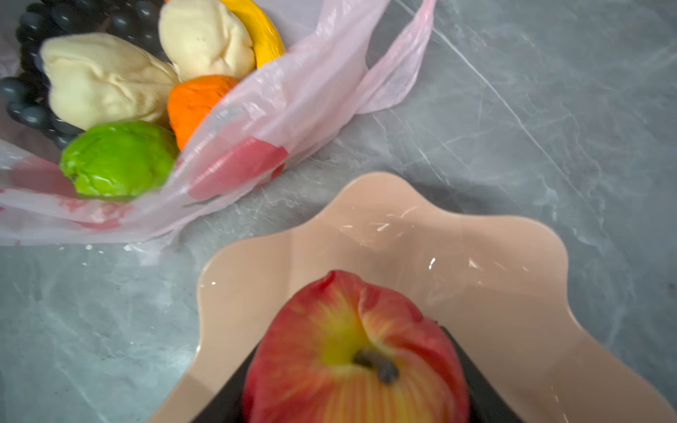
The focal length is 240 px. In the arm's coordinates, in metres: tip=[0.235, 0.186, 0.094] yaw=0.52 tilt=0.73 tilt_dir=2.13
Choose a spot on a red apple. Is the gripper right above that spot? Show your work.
Red apple: pixel (352, 351)
Spot straight below the gripper: (350, 340)
Gap right in the image ≈ 0.002 m
Gap up in the image ≈ 0.005 m (measured in the arm's xy plane; from this camera angle, the point appears below the landing spot)
Image right, in the arm's axes = (cos(yaw), sin(yaw)) = (cos(0.52), sin(0.52)) = (0.868, 0.497)
Image up, in the arm's axes = (-sin(yaw), cos(yaw)) = (-0.497, 0.868)
Move = gap right × image right + gap up × image up = 0.002 × (0.868, 0.497) + 0.005 × (-0.497, 0.868) = (-0.001, 0.005) m
New position = tip + move = (0.235, 0.186) + (-0.001, 0.005) = (0.234, 0.191) m
Length of the move = √((-0.001)² + 0.005²) = 0.005 m
Lined up (within 0.02 m)? 0.005 < 0.02, so yes
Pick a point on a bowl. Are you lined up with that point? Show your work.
Bowl: pixel (476, 238)
Spot straight below the gripper: (350, 340)
Gap right in the image ≈ 0.075 m
Gap up in the image ≈ 0.042 m
Image right, in the arm's axes = (cos(yaw), sin(yaw)) = (cos(0.52), sin(0.52)) = (0.868, 0.497)
Image up, in the arm's axes = (-sin(yaw), cos(yaw)) = (-0.497, 0.868)
Move = gap right × image right + gap up × image up = 0.075 × (0.868, 0.497) + 0.042 × (-0.497, 0.868) = (0.044, 0.074) m
New position = tip + move = (0.235, 0.186) + (0.044, 0.074) = (0.279, 0.260) m
Length of the move = √(0.044² + 0.074²) = 0.086 m
Lined up (within 0.02 m)? 0.086 ≥ 0.02, so no
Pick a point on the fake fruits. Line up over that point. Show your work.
Fake fruits: pixel (109, 80)
Spot straight below the gripper: (350, 340)
Gap right in the image ≈ -0.166 m
Gap up in the image ≈ 0.145 m
Image right, in the arm's axes = (cos(yaw), sin(yaw)) = (cos(0.52), sin(0.52)) = (0.868, 0.497)
Image up, in the arm's axes = (-sin(yaw), cos(yaw)) = (-0.497, 0.868)
Move = gap right × image right + gap up × image up = -0.166 × (0.868, 0.497) + 0.145 × (-0.497, 0.868) = (-0.216, 0.043) m
New position = tip + move = (0.235, 0.186) + (-0.216, 0.043) = (0.019, 0.229) m
Length of the move = √((-0.216)² + 0.043²) = 0.220 m
Lined up before the move (within 0.02 m)? 0.220 ≥ 0.02, so no
